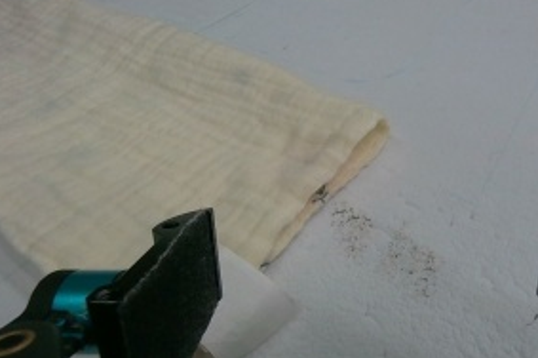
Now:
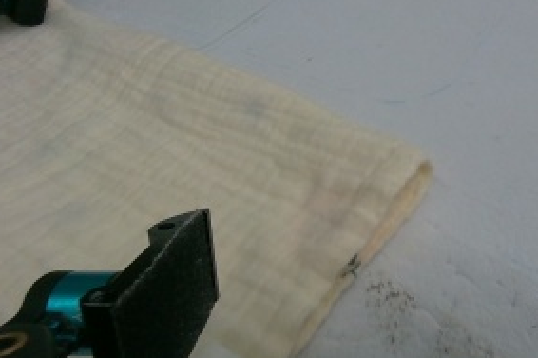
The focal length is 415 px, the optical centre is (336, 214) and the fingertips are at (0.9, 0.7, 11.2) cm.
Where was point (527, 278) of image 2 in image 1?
[461, 206]
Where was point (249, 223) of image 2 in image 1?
[236, 162]
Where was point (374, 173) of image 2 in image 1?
[342, 126]
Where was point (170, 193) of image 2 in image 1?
[165, 140]
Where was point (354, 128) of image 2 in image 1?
[326, 94]
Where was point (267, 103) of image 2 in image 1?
[252, 73]
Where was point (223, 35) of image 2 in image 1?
[211, 24]
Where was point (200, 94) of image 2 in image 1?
[193, 65]
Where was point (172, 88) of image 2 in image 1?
[167, 61]
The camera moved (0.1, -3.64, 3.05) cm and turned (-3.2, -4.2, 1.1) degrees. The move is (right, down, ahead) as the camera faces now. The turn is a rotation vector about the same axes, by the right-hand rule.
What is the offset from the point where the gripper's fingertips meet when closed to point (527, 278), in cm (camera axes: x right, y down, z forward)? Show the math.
Same point in image 1: (461, 206)
Lens distortion: small
Corrected for the turn = (461, 206) rotated by (3.2, 4.2, -1.1) degrees = (495, 179)
Parallax in y = 179 - 278 = -99 px
Pixels from centre = 179 - 214 = -35 px
Depth = (focal length * move down - pixels from centre * move ahead) / parallax = (415 * (-3.64) - (-35) * 3.05) / (-99) = (-1510.6 - (-106.75)) / (-99) = -1403.85 / (-99) = 14.2 cm
Right of the camera = (x - centre x) * depth / focal length = (527 - 336) * 14.2 / 415 = 6.5 cm
Down from the camera = (y - centre y) * depth / focal length = (278 - 214) * 14.2 / 415 = 2.2 cm
Offset = (right, down, depth) - fingertips = (6.5, 2.2, 14.2) - (0.9, 0.7, 11.2) = (5.6, 1.5, 3.0) cm
Would the fingertips close on that exact spot? no
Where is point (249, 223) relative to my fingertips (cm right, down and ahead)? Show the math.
Same point in image 1: (236, 162)
Lens distortion: small
Corrected for the turn = (236, 162) rotated by (3.2, 4.2, -1.1) degrees = (266, 141)
Parallax in y = 141 - 223 = -82 px
Pixels from centre = 141 - 214 = -73 px
Depth = (focal length * move down - pixels from centre * move ahead) / parallax = (415 * (-3.64) - (-73) * 3.05) / (-82) = (-1510.6 - (-222.65)) / (-82) = -1287.95 / (-82) = 15.7 cm
Right of the camera = (x - centre x) * depth / focal length = (249 - 336) * 15.7 / 415 = -3.3 cm
Down from the camera = (y - centre y) * depth / focal length = (223 - 214) * 15.7 / 415 = 0.3 cm
Offset = (right, down, depth) - fingertips = (-3.3, 0.3, 15.7) - (0.9, 0.7, 11.2) = (-4.2, -0.4, 4.5) cm
Would the fingertips close on that exact spot? no
